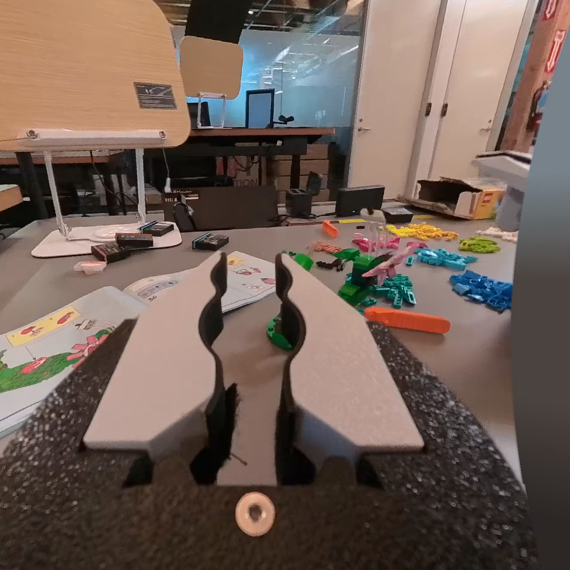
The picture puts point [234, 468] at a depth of 6.9 inches.
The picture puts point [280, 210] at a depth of 30.8 inches.
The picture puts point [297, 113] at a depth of 155.7 inches.
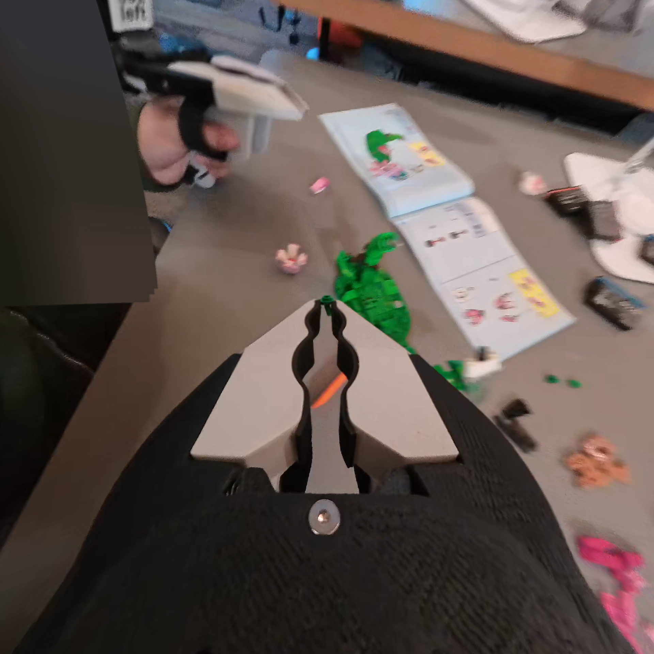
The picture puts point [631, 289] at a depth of 13.1 inches.
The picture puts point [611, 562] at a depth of 8.2 inches.
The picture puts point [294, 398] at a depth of 3.1 inches.
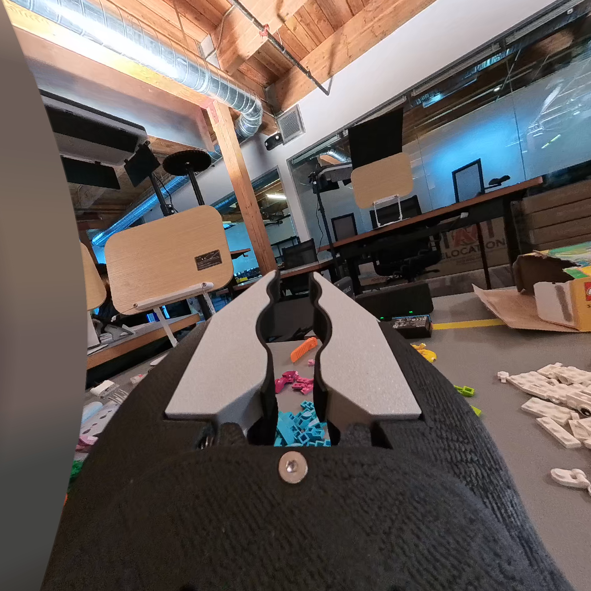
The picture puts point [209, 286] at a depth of 24.8 inches.
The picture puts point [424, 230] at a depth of 58.3 inches.
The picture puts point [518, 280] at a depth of 15.6 inches.
